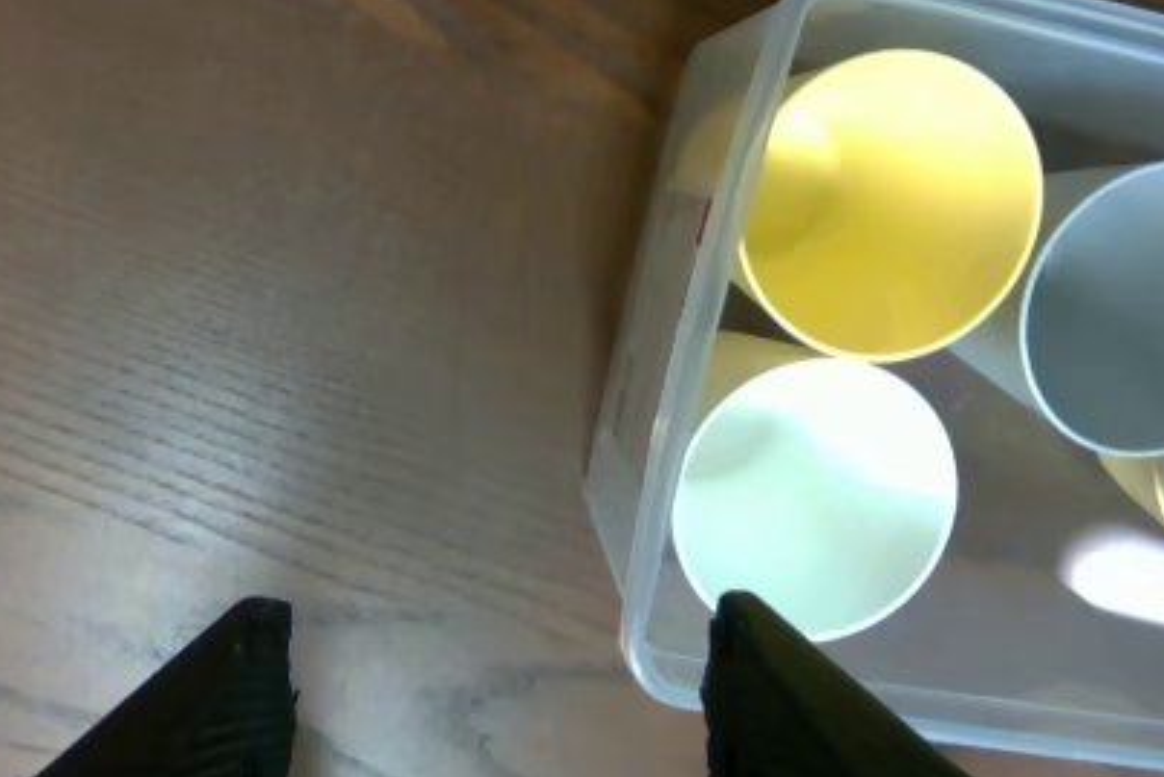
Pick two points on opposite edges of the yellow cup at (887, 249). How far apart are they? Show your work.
Real size: about 7.4 cm
Endpoints: (867, 359), (924, 52)
Apparent size = sqrt((924 - 867)^2 + (359 - 52)^2) = 312 px
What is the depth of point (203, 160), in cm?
28.9
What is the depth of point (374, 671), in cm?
32.9
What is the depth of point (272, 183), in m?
0.29
